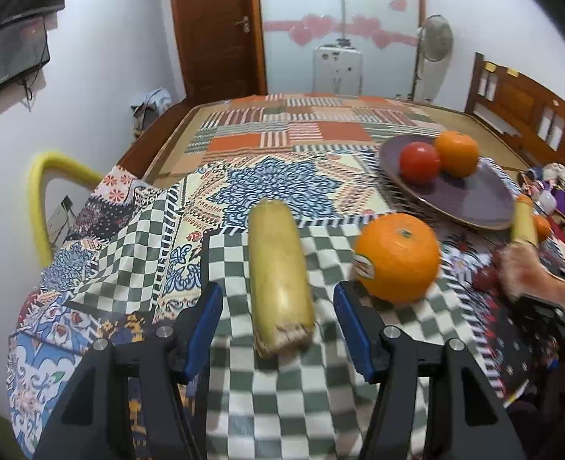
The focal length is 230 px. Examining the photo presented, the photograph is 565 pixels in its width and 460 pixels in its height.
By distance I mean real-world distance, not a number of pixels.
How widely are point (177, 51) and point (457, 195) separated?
287.8 centimetres

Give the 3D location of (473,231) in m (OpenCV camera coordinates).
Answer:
(0.204, 0.003, 0.186)

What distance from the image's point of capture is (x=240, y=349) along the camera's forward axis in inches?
5.11

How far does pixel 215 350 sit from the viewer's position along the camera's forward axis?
0.428ft

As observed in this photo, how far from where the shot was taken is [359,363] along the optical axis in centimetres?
7.1

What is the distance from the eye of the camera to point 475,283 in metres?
0.142

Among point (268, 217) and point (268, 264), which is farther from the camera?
point (268, 217)

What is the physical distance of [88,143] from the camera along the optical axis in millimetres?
915

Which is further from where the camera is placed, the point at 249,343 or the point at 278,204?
the point at 278,204

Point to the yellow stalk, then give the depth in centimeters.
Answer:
[279,275], 13.4 centimeters

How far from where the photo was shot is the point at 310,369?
0.118m

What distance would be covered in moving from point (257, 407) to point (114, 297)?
0.162 metres

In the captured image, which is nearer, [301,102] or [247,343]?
[247,343]

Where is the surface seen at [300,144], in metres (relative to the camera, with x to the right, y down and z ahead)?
(0.058, -0.273, 0.707)

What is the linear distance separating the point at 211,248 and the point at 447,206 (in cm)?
23.5

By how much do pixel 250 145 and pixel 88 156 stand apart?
1.034 meters

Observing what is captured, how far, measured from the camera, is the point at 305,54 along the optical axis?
1.589 meters

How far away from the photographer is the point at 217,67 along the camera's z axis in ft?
6.740
